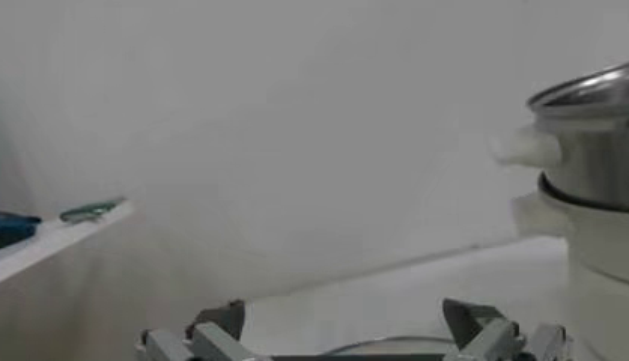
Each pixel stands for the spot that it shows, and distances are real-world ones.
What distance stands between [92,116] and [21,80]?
0.134 metres

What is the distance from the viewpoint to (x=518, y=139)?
39.9cm

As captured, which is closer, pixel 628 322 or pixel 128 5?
pixel 628 322

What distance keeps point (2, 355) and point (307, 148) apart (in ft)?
2.318

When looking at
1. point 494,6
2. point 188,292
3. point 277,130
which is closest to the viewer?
point 494,6

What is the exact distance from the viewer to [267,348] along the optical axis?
0.606 meters

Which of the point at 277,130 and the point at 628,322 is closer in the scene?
the point at 628,322

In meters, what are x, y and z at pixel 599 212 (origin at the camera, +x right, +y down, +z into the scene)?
(0.199, 0.023, 0.344)

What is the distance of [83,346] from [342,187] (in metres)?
0.556

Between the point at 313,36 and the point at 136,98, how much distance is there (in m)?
0.295

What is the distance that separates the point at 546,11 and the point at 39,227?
70.8 cm

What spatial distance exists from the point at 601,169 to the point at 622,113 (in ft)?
0.145

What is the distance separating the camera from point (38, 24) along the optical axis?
78.5 centimetres

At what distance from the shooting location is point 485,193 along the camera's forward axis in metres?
0.715

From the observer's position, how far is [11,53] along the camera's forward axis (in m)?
0.802

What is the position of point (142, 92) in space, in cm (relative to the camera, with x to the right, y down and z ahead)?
(-26.8, -13.6, 77.6)

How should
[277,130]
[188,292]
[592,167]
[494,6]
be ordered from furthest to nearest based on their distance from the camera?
[188,292] → [277,130] → [494,6] → [592,167]

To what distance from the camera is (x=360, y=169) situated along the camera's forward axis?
29.11 inches

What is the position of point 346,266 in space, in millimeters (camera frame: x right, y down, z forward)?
(51, 135, 770)

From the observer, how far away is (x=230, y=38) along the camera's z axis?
736 millimetres

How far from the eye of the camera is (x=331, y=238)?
2.515ft

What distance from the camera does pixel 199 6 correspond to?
0.736 m
